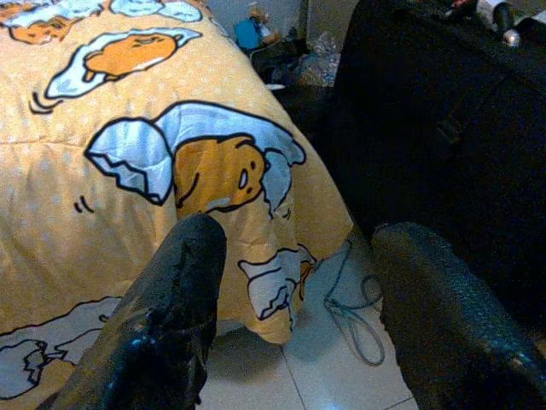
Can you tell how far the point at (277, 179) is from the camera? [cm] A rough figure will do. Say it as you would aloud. fifty-two centimetres
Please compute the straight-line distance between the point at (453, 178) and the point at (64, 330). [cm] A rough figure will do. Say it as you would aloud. sixty-nine centimetres
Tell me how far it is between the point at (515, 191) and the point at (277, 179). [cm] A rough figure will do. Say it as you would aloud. thirty-five centimetres
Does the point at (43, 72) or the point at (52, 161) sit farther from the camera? the point at (43, 72)
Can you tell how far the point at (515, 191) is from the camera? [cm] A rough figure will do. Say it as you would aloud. fifty-one centimetres
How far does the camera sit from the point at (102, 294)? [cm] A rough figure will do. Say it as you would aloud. fifty-one centimetres
